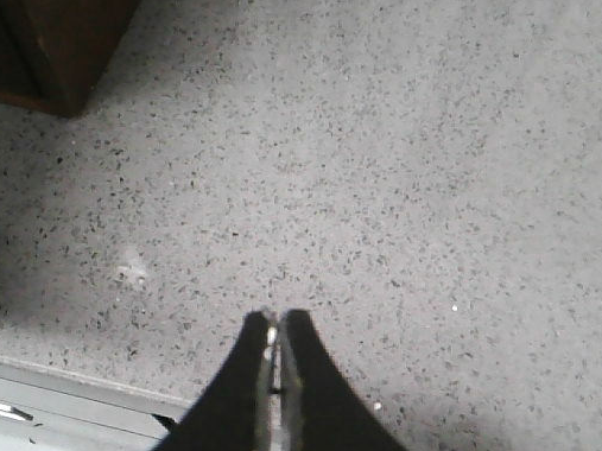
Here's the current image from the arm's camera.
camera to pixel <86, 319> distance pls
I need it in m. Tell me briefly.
The camera is separated from pixel <86, 319> by 0.239 m.
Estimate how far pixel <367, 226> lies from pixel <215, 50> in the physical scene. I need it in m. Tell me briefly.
A straight line from pixel <215, 50> to pixel <367, 226> would be 0.126 m long.
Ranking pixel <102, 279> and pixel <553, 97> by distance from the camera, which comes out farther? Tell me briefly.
Between pixel <102, 279> and pixel <553, 97>, the one lying at greater depth is pixel <553, 97>.
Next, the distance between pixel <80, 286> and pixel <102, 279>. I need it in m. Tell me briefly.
Between pixel <80, 286> and pixel <102, 279>, the distance is 0.009 m.
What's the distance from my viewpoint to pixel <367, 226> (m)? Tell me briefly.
The camera sees pixel <367, 226> at a depth of 0.264 m.
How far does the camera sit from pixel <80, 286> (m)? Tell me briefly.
From where the picture was taken, pixel <80, 286> is about 0.244 m away.
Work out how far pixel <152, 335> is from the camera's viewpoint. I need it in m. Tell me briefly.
The distance from the camera to pixel <152, 335> is 0.238 m.
